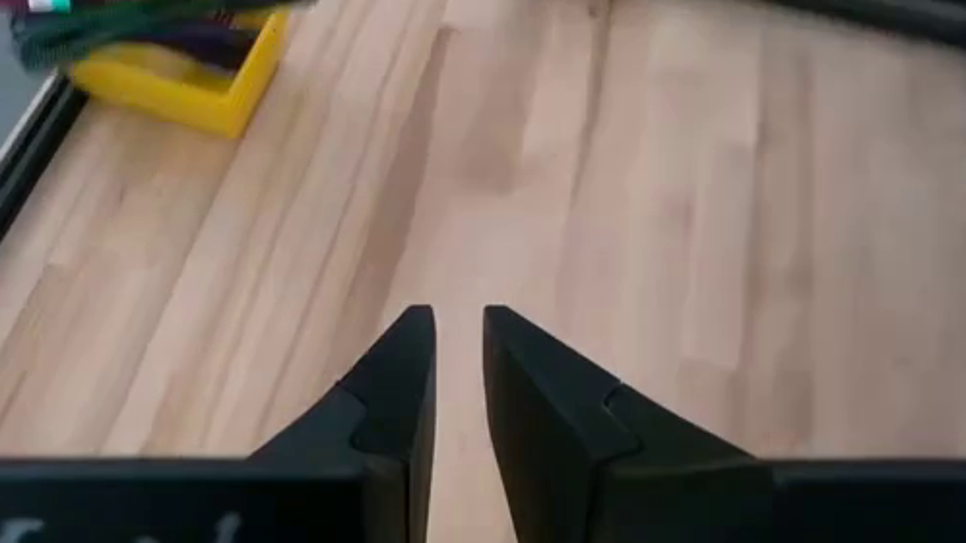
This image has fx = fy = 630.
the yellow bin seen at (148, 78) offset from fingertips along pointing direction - 33.8 centimeters.
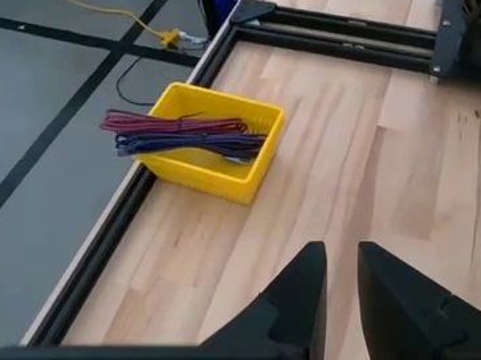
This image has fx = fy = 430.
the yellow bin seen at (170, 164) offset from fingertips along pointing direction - 36.0 centimeters.
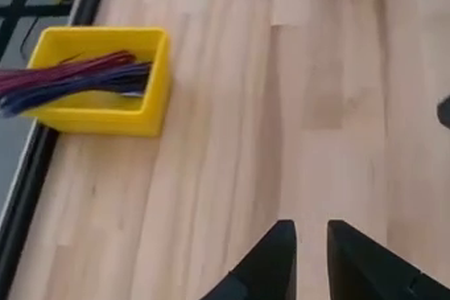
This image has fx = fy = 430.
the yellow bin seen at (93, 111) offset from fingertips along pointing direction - 33.4 centimeters.
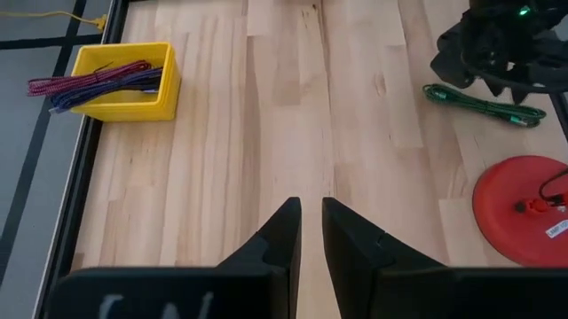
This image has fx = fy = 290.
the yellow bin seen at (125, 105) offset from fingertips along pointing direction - 32.2 centimeters.
